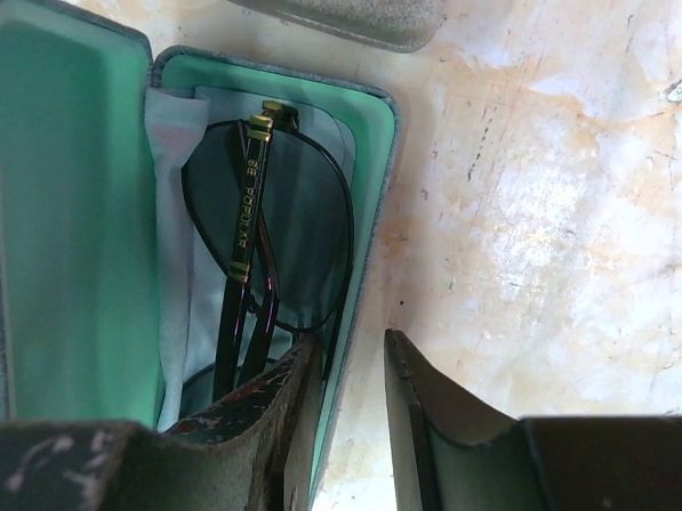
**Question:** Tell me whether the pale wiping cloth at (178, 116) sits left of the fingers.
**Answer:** Yes.

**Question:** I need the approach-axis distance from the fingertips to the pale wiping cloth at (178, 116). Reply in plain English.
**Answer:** The fingertips would draw even with the pale wiping cloth at (178, 116) after a forward move of 35 mm.

